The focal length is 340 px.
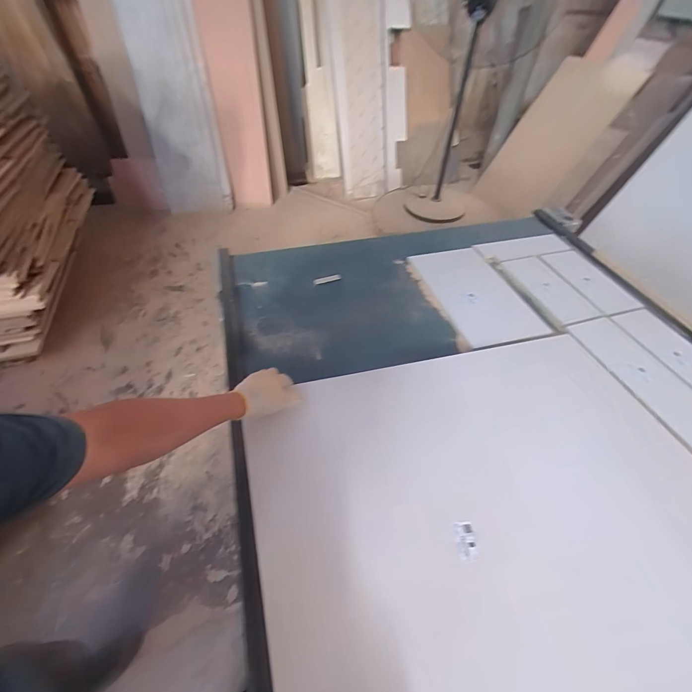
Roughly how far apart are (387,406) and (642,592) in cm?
56.1

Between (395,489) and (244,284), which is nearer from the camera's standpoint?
(395,489)

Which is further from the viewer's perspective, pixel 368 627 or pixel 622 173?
pixel 622 173

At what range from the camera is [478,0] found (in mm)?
1457

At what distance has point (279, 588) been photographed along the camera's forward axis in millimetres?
726

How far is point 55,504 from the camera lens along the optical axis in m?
1.274

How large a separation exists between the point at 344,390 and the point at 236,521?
2.848 ft

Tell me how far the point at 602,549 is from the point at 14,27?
280.9 cm

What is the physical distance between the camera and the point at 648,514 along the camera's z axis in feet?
2.229

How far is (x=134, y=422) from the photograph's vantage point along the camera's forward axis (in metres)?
0.460

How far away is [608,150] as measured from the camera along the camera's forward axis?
2.121 m

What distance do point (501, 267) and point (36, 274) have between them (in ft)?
5.922

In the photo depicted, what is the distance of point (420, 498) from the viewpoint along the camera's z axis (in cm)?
81.0

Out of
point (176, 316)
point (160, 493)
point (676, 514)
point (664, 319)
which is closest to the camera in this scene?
point (676, 514)

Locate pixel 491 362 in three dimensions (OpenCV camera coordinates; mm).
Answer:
(368, 41, 867)

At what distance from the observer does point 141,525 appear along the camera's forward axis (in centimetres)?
126.6

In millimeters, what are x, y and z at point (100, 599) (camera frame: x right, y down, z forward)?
(-809, 834, 1131)

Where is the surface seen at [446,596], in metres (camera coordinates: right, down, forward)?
(0.203, 0.507, 0.694)

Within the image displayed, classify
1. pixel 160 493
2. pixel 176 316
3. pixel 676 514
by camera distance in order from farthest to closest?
pixel 176 316 → pixel 160 493 → pixel 676 514

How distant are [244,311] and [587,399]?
923 mm

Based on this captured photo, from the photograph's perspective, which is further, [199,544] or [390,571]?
[199,544]

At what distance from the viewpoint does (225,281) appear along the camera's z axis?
1.066m

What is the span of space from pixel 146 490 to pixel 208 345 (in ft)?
2.454
